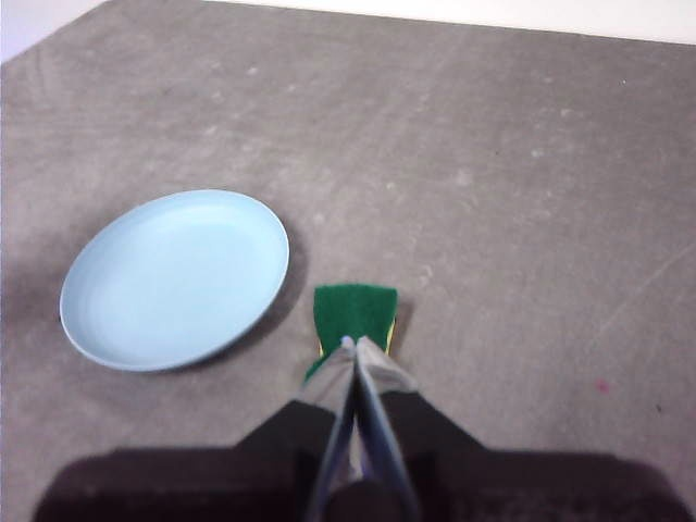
Between the spot at pixel <222, 42> and the plate at <174, 277>, the greater distance from the camera belongs to the spot at pixel <222, 42>.
The distance of the spot at pixel <97, 232> from the spot at pixel <447, 232> is about 0.358 meters.
Between the cloth at <355, 312> and the spot at pixel <222, 42>, the distance is 0.583 meters.
The scene depth at the cloth at <355, 312> is 0.376 meters.
